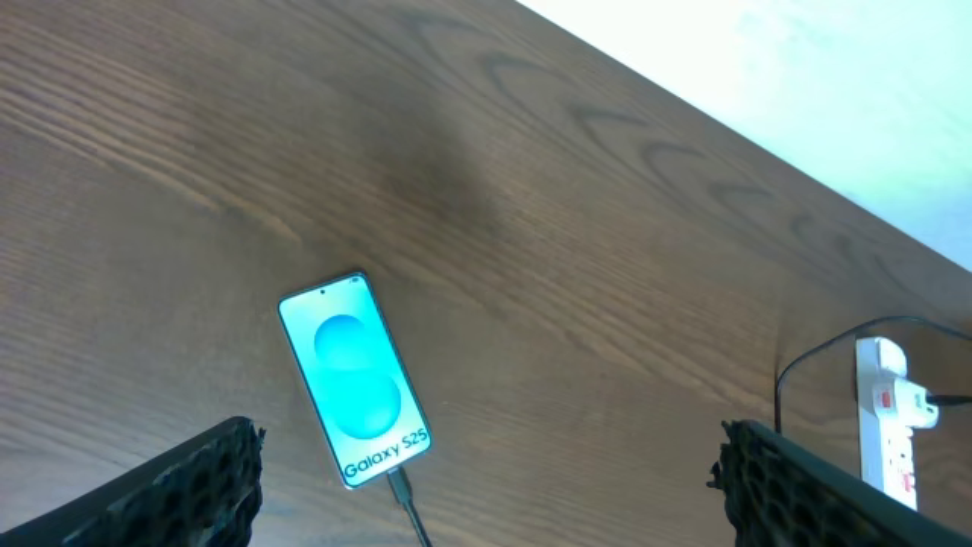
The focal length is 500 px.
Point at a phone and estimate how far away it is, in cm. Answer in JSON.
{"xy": [350, 362], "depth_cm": 36.4}
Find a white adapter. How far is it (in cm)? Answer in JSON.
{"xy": [896, 411], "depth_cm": 54.0}
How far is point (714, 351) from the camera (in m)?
0.52
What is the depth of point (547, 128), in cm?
51.0
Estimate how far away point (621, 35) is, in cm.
54.6
